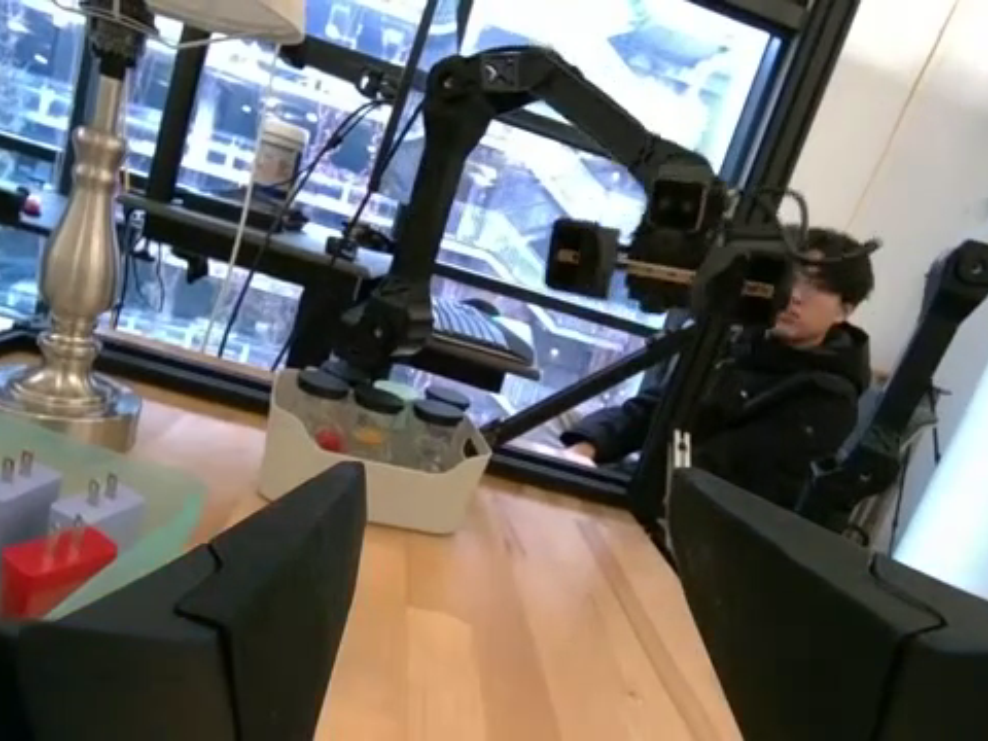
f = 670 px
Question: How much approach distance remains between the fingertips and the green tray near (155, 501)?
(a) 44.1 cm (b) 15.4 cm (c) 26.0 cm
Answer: c

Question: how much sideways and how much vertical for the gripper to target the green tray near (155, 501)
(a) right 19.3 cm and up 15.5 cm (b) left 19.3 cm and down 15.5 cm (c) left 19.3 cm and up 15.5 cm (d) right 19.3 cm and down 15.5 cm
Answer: b

